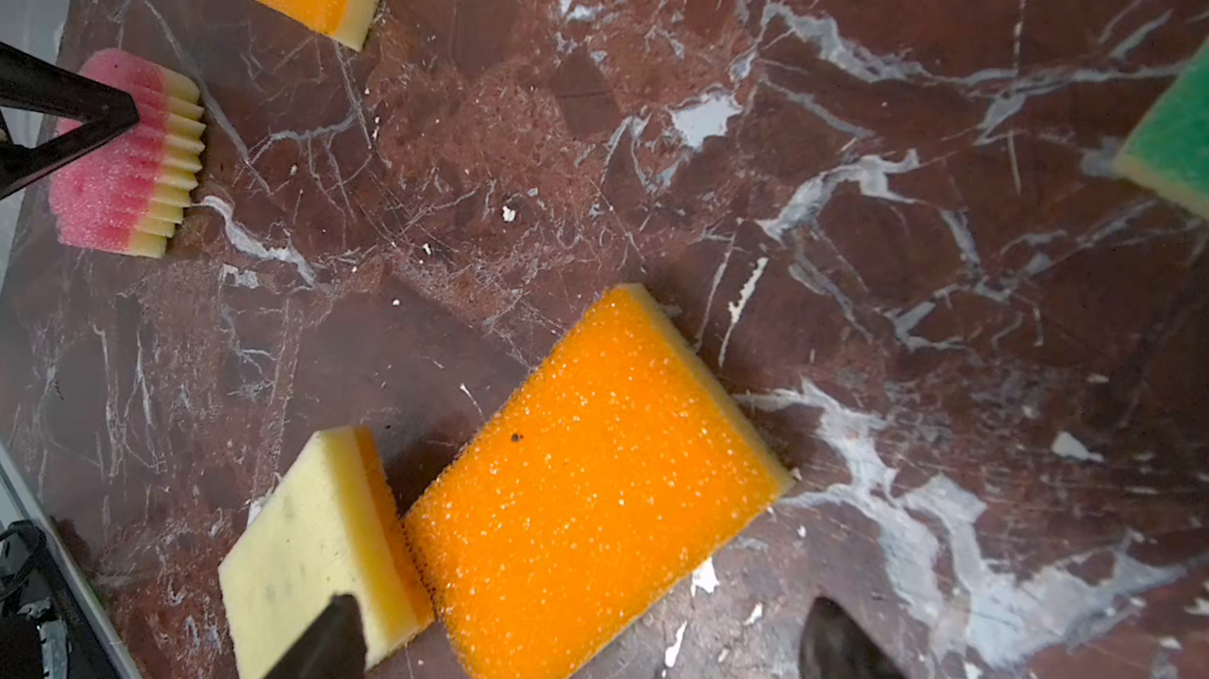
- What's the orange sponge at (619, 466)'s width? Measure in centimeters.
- Roughly 6.8 centimeters.
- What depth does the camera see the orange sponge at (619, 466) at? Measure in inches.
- Roughly 7.0 inches.
